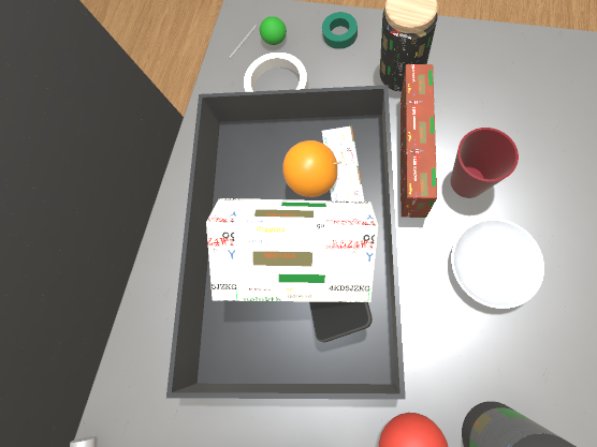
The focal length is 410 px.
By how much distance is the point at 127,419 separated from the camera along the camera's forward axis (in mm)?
557

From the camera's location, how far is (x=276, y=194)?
0.593m

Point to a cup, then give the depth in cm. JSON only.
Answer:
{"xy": [482, 161], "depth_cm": 52.9}

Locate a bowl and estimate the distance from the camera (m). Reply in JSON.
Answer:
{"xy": [497, 263], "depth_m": 0.521}

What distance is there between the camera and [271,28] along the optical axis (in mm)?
618

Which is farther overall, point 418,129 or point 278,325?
point 278,325

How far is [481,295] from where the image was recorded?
1.655ft

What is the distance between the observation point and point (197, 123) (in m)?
0.557

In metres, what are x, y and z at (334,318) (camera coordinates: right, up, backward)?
(0.042, -0.109, -0.479)

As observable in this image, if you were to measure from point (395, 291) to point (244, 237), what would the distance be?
181 millimetres

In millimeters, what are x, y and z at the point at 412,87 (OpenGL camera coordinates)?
(145, 173, -500)

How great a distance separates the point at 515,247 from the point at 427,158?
0.567ft

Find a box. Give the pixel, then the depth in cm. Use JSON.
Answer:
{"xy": [418, 143], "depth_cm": 48.2}

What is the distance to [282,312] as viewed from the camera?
55.3 cm

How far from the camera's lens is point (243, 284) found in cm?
45.8

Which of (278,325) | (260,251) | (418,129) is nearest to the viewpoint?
(260,251)

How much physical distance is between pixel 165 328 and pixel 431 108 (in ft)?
1.475

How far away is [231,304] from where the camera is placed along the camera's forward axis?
56.6cm

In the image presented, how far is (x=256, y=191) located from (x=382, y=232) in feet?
0.626

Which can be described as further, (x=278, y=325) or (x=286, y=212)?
(x=278, y=325)
